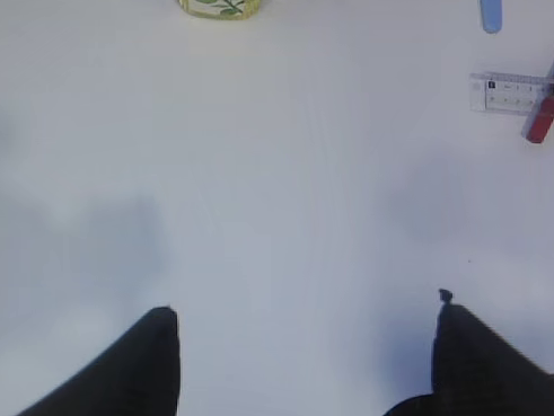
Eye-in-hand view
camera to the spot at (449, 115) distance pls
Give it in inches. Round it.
Looking through the camera, the spot at (449, 115) is about 16 in away.
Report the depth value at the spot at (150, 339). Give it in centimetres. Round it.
Relative to the camera, the spot at (150, 339) sits at a depth of 10 cm.
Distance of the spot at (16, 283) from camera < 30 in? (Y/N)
Y
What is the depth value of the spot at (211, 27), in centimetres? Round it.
The range from the camera to the spot at (211, 27) is 40 cm.
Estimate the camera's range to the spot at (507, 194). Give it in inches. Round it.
Along the camera's viewing axis, the spot at (507, 194) is 16 in out.
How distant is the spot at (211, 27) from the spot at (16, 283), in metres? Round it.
The straight-line distance between the spot at (16, 283) and the spot at (211, 27) is 0.22 m.
